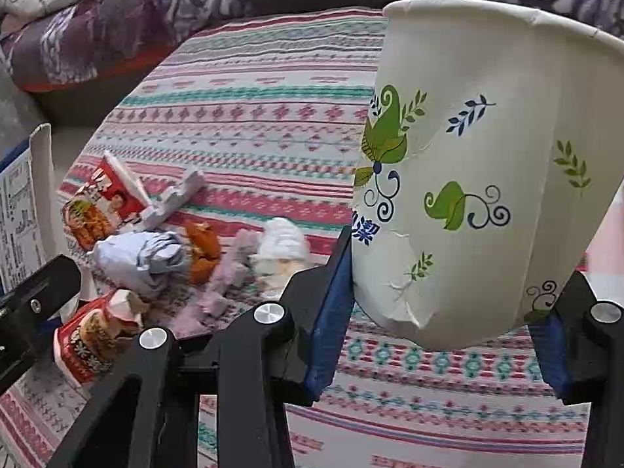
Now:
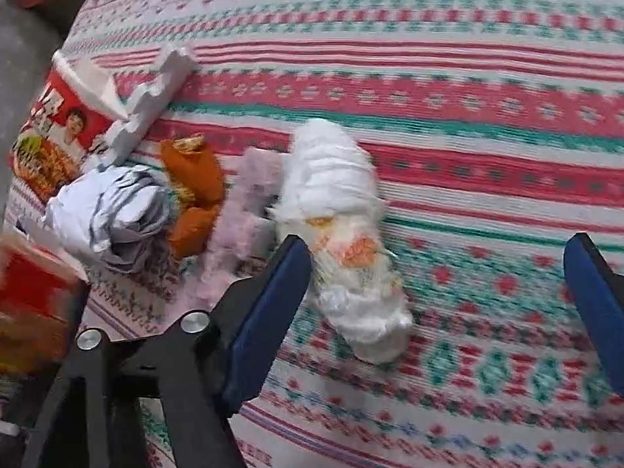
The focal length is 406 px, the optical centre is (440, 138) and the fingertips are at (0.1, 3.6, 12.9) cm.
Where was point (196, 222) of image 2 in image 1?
[204, 266]
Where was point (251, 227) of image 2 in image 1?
[236, 269]
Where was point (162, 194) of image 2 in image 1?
[182, 250]
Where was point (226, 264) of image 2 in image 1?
[218, 288]
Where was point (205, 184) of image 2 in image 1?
[210, 248]
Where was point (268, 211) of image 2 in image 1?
[250, 257]
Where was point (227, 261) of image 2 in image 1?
[219, 287]
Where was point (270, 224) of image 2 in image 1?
[246, 267]
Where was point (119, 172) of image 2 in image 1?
[154, 233]
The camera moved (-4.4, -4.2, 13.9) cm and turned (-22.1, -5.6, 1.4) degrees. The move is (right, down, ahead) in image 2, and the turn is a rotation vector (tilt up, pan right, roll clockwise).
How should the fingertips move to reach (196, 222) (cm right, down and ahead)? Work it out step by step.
Match in image 1: (204, 266)
Lens distortion: too large to triangulate
Depth by eye ≈ 14.6 cm
Right of the camera ≈ -10.3 cm
Down from the camera ≈ 3.6 cm
Offset = (right, down, depth) - fingertips = (-10.3, 3.6, 14.6) - (0.1, 3.6, 12.9) = (-10.4, 0.0, 1.7) cm
Would closing now pinch that exact spot? no
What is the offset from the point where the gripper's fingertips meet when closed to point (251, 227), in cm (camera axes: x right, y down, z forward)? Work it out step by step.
Match in image 1: (236, 269)
Lens distortion: too large to triangulate
Depth by eye ≈ 14.3 cm
Right of the camera ≈ -7.4 cm
Down from the camera ≈ 3.5 cm
Offset = (right, down, depth) - fingertips = (-7.4, 3.5, 14.3) - (0.1, 3.6, 12.9) = (-7.5, -0.1, 1.4) cm
Would closing now pinch that exact spot? no
